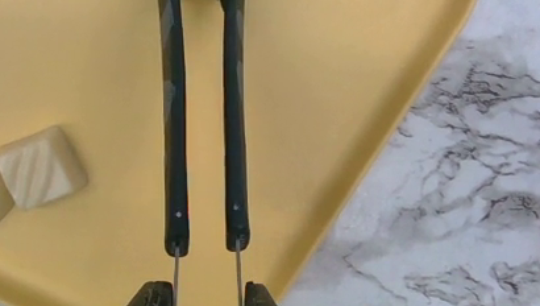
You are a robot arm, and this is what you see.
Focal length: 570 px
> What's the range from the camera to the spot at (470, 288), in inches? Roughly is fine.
Around 11 inches
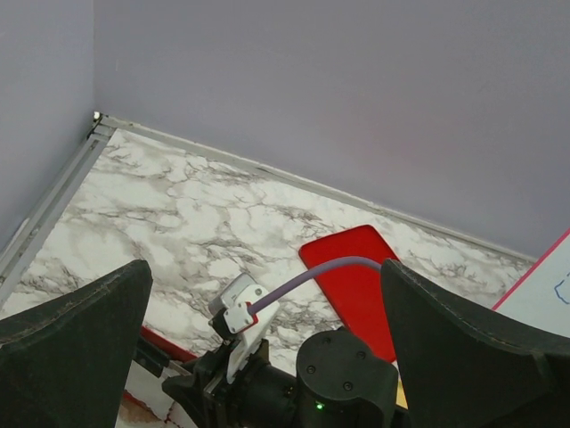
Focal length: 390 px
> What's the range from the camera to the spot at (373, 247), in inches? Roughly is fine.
Around 31 inches
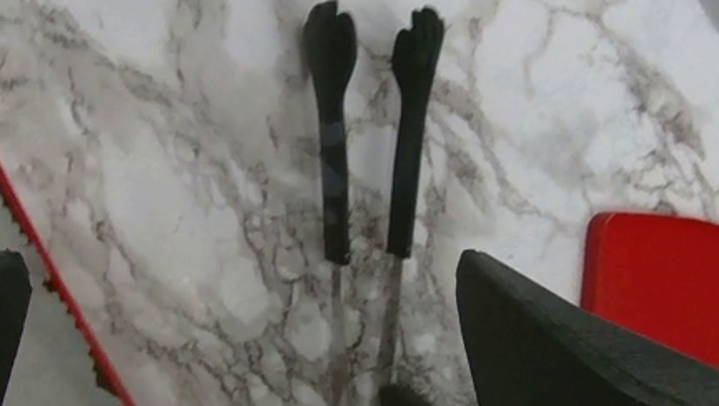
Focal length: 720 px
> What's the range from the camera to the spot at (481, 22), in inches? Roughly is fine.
Around 16 inches
